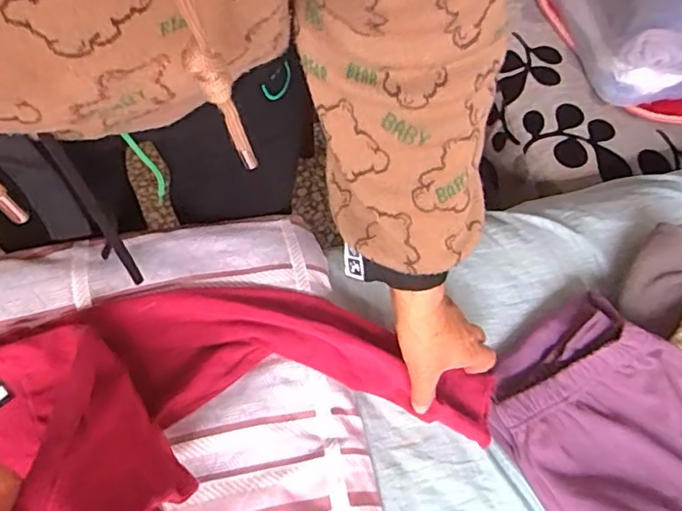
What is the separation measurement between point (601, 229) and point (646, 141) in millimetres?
239

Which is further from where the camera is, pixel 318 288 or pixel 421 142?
pixel 318 288

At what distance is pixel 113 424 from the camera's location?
1.404 ft

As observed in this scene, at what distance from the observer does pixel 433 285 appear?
45.8 centimetres

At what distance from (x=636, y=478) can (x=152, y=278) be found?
0.49 meters

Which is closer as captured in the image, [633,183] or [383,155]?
[383,155]

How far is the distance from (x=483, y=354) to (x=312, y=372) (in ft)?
0.53

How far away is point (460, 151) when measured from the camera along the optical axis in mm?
378

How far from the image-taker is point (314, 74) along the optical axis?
35.9 centimetres

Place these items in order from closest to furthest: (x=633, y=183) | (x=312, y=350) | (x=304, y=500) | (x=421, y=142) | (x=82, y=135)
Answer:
(x=421, y=142), (x=82, y=135), (x=304, y=500), (x=312, y=350), (x=633, y=183)

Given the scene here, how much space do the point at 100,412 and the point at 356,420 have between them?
0.23 m

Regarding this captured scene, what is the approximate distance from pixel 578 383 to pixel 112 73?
0.48 meters

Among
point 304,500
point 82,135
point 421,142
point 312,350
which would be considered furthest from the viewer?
point 312,350

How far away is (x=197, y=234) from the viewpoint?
1.989 feet

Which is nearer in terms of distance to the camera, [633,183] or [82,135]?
[82,135]

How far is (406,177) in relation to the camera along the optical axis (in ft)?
1.27

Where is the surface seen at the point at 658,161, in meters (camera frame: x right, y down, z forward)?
(0.457, -0.135, 0.799)

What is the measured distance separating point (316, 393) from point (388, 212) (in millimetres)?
218

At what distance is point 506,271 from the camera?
64.4 cm

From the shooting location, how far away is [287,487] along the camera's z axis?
19.60 inches

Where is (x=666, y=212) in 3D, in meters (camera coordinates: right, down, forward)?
(0.388, -0.051, 0.663)

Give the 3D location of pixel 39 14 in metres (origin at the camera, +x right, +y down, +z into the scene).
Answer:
(-0.112, -0.090, 0.221)

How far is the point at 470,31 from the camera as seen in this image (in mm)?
309
